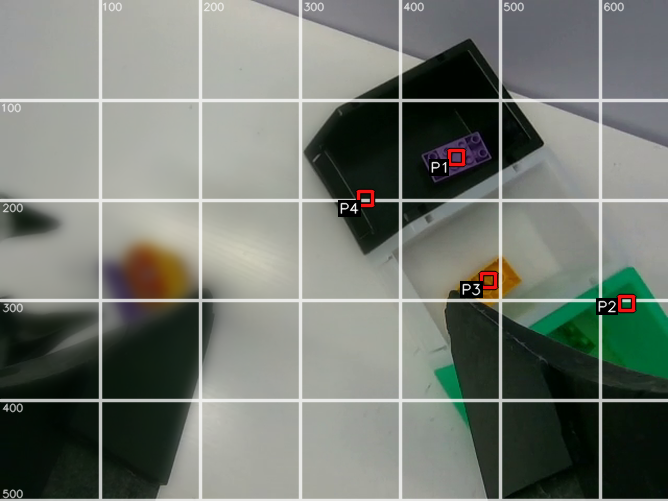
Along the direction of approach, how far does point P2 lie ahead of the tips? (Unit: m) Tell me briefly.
Around 0.106 m forward.

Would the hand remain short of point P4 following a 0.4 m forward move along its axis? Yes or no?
No.

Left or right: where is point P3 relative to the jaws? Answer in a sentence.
It's right for point P3.

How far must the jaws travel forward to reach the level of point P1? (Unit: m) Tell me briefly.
0.252 m or so.

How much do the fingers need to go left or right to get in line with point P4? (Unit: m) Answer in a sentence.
My estimate is 0.027 m to the right.

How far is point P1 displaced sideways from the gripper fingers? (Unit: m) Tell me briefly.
Looks like 0.117 m to the right.

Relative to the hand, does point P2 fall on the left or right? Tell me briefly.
Right, as far as I can tell.

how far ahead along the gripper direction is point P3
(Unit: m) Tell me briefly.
Around 0.146 m forward.

